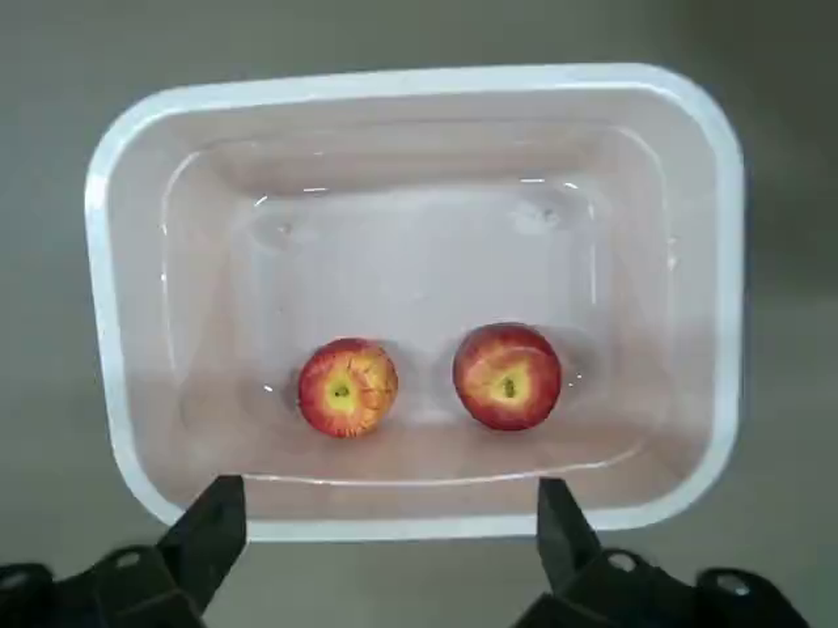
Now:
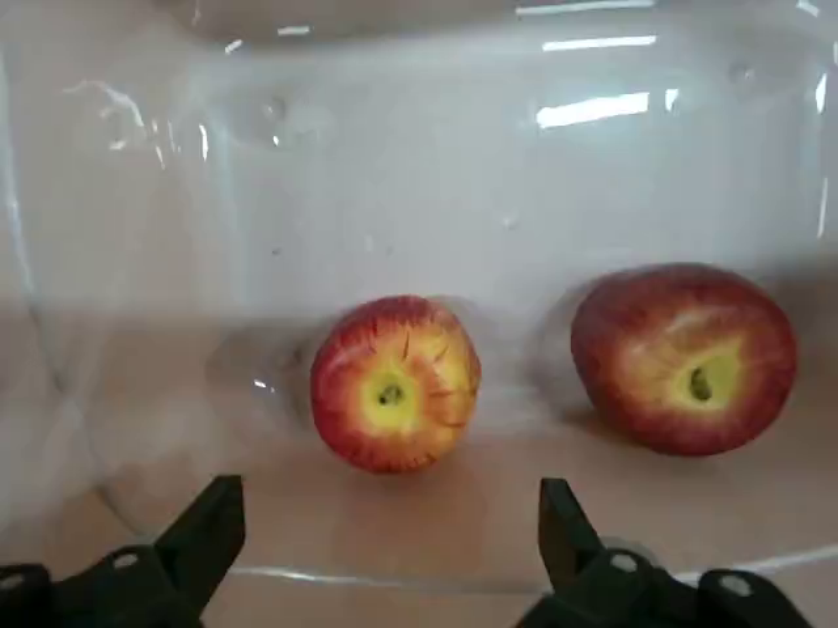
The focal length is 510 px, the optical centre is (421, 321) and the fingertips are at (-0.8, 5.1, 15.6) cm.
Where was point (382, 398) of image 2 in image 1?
[336, 393]
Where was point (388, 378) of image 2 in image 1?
[340, 382]
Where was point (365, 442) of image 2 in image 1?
[327, 418]
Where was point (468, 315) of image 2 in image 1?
[393, 351]
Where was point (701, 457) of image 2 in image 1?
[515, 431]
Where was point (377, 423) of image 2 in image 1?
[333, 407]
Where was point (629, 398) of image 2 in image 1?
[470, 396]
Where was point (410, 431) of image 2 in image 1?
[351, 411]
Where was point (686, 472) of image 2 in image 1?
[510, 441]
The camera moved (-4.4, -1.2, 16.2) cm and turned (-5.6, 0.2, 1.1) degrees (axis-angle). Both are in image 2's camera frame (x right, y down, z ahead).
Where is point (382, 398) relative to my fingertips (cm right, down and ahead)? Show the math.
Match in image 1: (336, 393)
Lens distortion: small
Corrected for the turn = (336, 393) rotated by (5.6, -0.2, -1.1) degrees = (336, 344)
Shift in y = 344 - 398 = -54 px
Pixels from centre = 344 - 321 = 23 px
Depth = (focal length · move down - pixels from centre · move ahead) / shift = (510 · (-1.2) - 23 · 16.2) / (-54) = (-612 - 372.6) / (-54) = -984.6 / (-54) = 18.2 cm
Right of the camera = (x - centre x) · depth / focal length = (382 - 421) · 18.2 / 510 = -1.4 cm
Down from the camera = (y - centre y) · depth / focal length = (398 - 321) · 18.2 / 510 = 2.7 cm
Offset = (right, down, depth) - fingertips = (-1.4, 2.7, 18.2) - (-0.8, 5.1, 15.6) = (-0.6, -2.4, 2.6) cm
If I closed now, would that point be between the fingertips? no
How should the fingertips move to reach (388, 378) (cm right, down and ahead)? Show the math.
Match in image 1: (340, 382)
Lens distortion: small
Corrected for the turn = (340, 382) rotated by (5.6, -0.2, -1.1) degrees = (339, 333)
Shift in x = 339 - 388 = -49 px
Pixels from centre = 339 - 421 = -82 px
Depth = (focal length · move right - pixels from centre · move ahead) / shift = (510 · (-4.4) - (-82) · 16.2) / (-49) = (-2244 - (-1328.4)) / (-49) = -915.6 / (-49) = 18.7 cm
Right of the camera = (x - centre x) · depth / focal length = (388 - 421) · 18.7 / 510 = -1.2 cm
Down from the camera = (y - centre y) · depth / focal length = (378 - 321) · 18.7 / 510 = 2.1 cm
Offset = (right, down, depth) - fingertips = (-1.2, 2.1, 18.7) - (-0.8, 5.1, 15.6) = (-0.4, -3.0, 3.1) cm
If I closed now, would that point be between the fingertips? no
